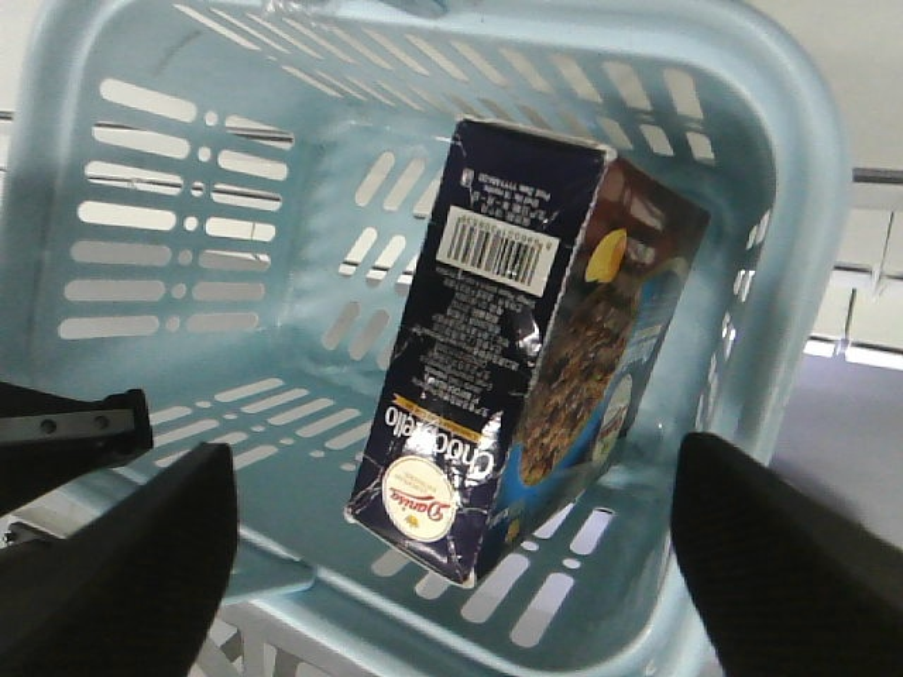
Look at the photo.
[INFO] the light blue slotted plastic basket alignment move from the gripper axis: Left 4.2 inches, up 0.7 inches.
[INFO] distance from camera to the light blue slotted plastic basket: 13.4 inches.
